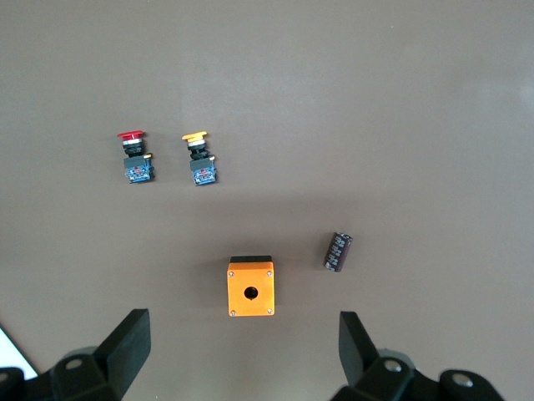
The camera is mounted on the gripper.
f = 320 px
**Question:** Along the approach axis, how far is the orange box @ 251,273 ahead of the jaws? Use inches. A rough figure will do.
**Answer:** About 13 in.

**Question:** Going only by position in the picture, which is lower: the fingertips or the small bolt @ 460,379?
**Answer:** The small bolt @ 460,379.

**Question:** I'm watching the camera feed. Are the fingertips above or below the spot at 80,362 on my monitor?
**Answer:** Above.

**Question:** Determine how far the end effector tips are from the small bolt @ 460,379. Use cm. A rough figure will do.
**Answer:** About 10 cm.

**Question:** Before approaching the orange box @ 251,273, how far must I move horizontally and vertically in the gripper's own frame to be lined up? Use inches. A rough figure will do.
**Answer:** 1 in left and 4 in down.

